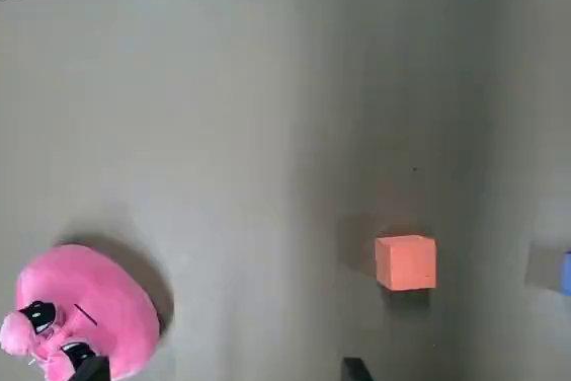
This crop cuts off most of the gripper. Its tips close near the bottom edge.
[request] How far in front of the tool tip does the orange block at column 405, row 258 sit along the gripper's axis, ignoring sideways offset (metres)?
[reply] 0.352 metres
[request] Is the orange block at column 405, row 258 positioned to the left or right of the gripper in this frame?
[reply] right
